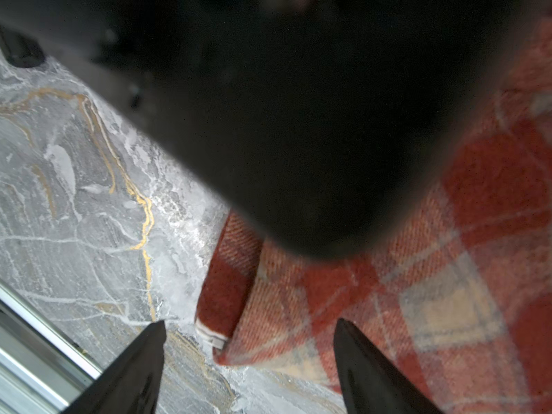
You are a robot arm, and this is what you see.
Q1. Estimate the distance between the camera and the surface at column 81, row 92.
A1. 4.4 inches

Q2. Determine the distance from the surface at column 76, row 266 to the surface at column 34, row 300.
A2. 1.7 inches

Q3. quick check: the surface at column 154, row 360 or the surface at column 70, row 275 closer to cam?
A3. the surface at column 154, row 360

Q4. Give me the range from the camera to the surface at column 34, row 300.
A4. 5.5 inches

Q5. Compute the depth of the surface at column 175, row 270 in camera coordinates.
A5. 5.5 inches

Q6. Is the separation between the surface at column 434, row 401 and the camera under 7.4 inches?
A6. yes

Q7. Need depth of the surface at column 76, row 266 from the camera.
A7. 5.3 inches

